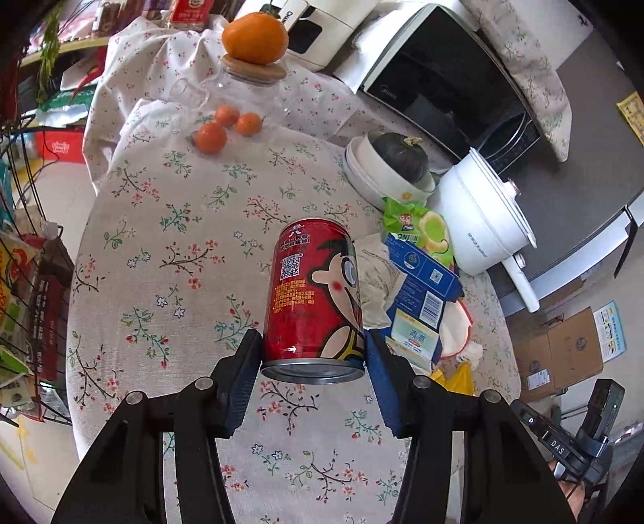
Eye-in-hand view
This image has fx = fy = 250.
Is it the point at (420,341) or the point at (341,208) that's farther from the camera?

The point at (341,208)

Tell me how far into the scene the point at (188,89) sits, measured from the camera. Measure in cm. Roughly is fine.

20 cm

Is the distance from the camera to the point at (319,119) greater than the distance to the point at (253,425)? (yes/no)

Yes

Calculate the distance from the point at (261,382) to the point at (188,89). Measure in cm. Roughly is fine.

33 cm

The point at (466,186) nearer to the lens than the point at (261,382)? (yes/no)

No

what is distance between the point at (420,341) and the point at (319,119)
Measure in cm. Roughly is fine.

44 cm

